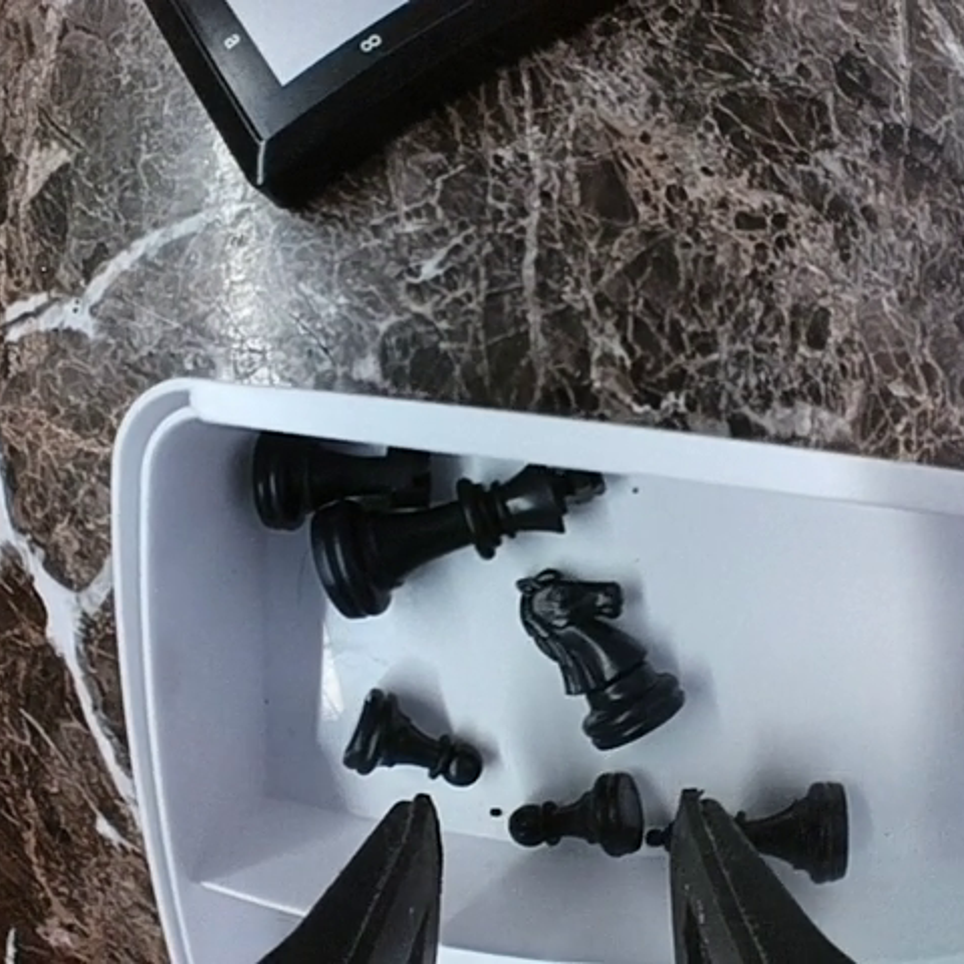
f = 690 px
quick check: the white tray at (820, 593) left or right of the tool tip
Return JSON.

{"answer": "right"}

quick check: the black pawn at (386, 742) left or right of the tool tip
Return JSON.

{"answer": "left"}

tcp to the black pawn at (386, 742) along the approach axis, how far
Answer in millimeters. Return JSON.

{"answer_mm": 18}

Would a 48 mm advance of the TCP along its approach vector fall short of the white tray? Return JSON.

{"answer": false}

